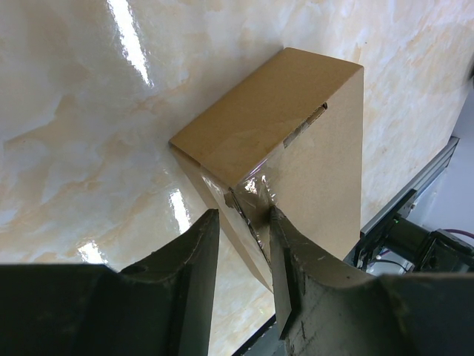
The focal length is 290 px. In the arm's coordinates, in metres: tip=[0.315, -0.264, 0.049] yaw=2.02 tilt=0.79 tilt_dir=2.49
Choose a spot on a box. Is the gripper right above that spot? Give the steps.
Box: at (278, 142)
Spot straight below the gripper: (242, 215)
Offset right in the picture ≈ 0.008 m
Offset up in the picture ≈ 0.043 m
Picture right, in the arm's axes = (cos(yaw), sin(yaw)) = (cos(2.02), sin(2.02)) = (-0.434, 0.901)
Picture up, in the arm's axes = (-sin(yaw), cos(yaw)) = (-0.901, -0.434)
Move = offset right × picture right + offset up × picture up = 0.008 × (-0.434, 0.901) + 0.043 × (-0.901, -0.434) = (-0.042, -0.011) m
New position = tip + move = (0.315, -0.264) + (-0.042, -0.011) = (0.273, -0.275) m
Distance to move = √((-0.042)² + (-0.011)²) = 0.043 m
Lined up (within 0.02 m)? 0.043 ≥ 0.02, so no
